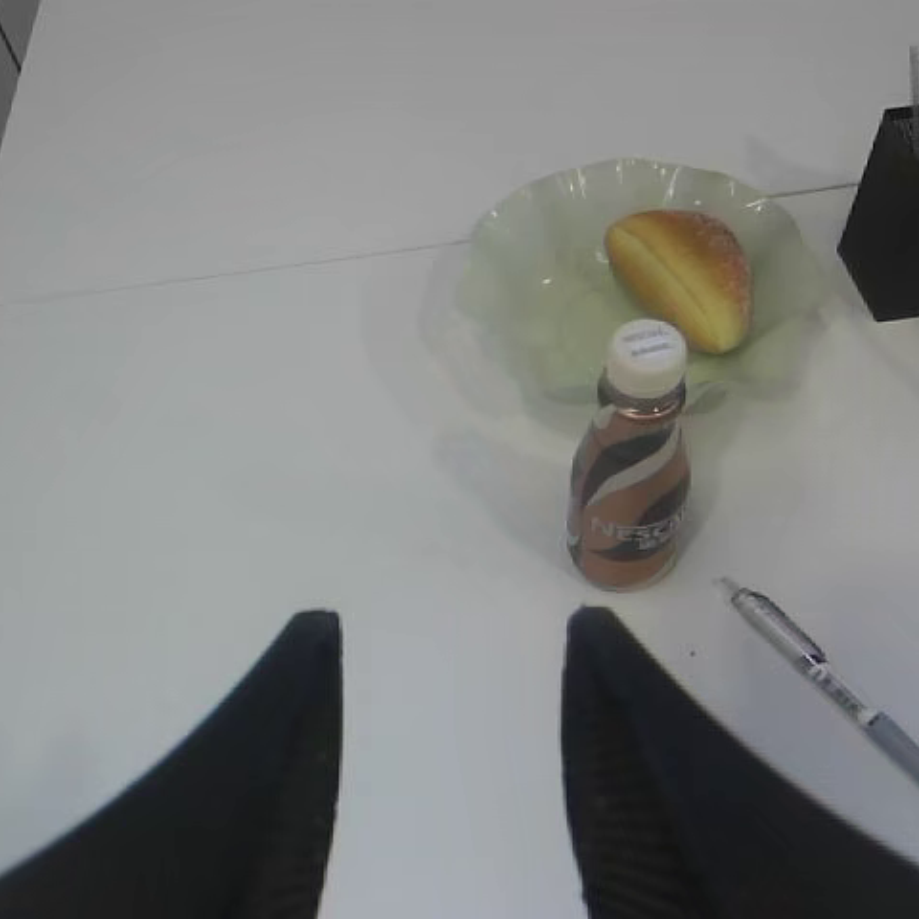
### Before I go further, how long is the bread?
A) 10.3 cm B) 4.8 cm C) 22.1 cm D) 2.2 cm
A

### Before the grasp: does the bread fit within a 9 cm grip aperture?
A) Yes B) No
A

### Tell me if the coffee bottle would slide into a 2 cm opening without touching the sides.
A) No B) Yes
A

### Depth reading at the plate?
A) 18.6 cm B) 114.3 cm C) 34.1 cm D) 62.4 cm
D

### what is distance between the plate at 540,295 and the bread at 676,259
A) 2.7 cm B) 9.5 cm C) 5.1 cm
B

